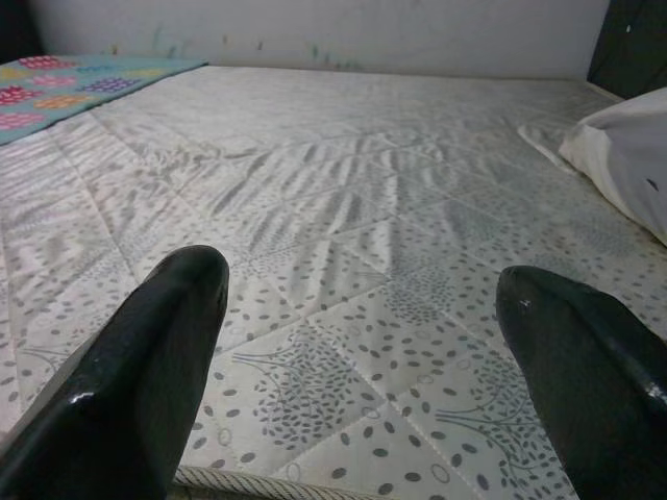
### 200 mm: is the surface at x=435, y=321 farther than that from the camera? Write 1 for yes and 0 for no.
1

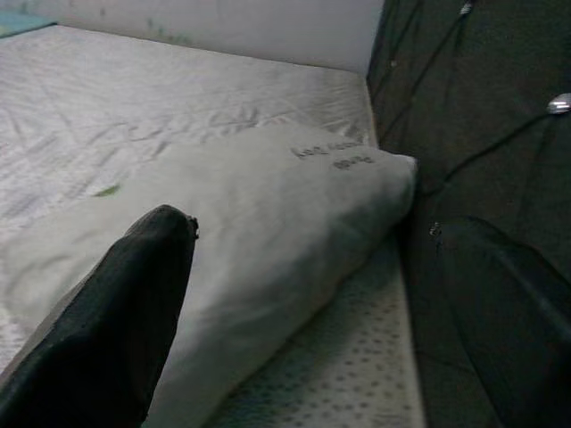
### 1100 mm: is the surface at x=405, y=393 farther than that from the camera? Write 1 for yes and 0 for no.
0

